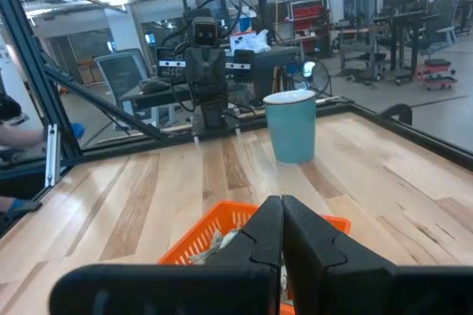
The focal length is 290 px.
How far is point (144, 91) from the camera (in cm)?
124.1
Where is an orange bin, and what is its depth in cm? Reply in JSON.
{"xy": [227, 216], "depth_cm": 34.1}
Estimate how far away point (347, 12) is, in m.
4.079
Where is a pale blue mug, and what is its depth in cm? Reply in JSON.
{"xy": [290, 105], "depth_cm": 49.0}
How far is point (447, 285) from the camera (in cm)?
3.6
